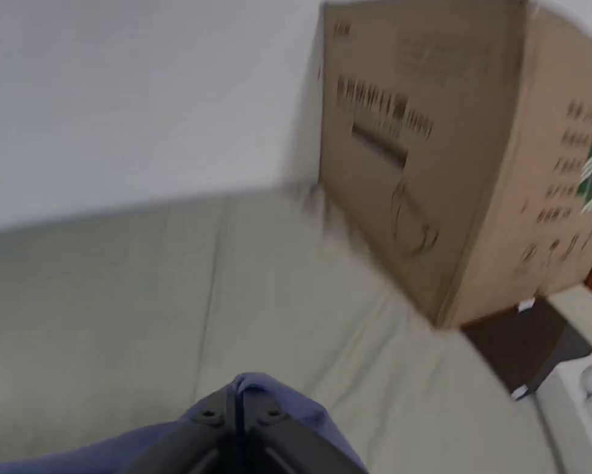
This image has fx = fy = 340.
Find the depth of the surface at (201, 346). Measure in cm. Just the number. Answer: 48.2
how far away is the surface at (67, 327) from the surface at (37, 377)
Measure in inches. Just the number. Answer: 4.3
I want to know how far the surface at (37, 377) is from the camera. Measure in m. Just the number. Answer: 0.386
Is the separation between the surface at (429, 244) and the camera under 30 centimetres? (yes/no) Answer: no
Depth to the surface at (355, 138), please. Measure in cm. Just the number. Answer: 75.4
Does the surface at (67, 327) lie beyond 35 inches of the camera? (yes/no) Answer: no
